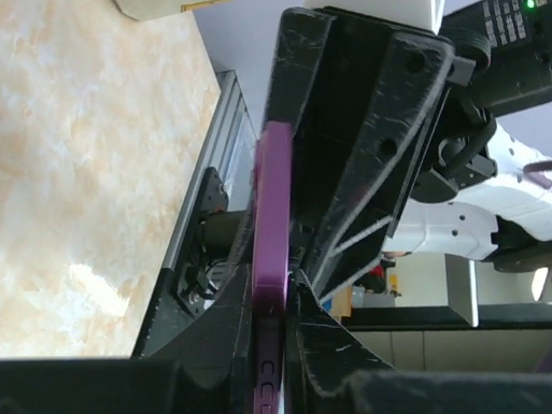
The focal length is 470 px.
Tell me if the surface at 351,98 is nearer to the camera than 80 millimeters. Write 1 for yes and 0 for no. 0
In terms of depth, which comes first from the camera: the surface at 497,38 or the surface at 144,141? The surface at 497,38.
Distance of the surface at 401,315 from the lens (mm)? 3165 millimeters.
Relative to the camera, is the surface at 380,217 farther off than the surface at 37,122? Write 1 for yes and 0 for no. 0
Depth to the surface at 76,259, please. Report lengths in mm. 354 millimeters.
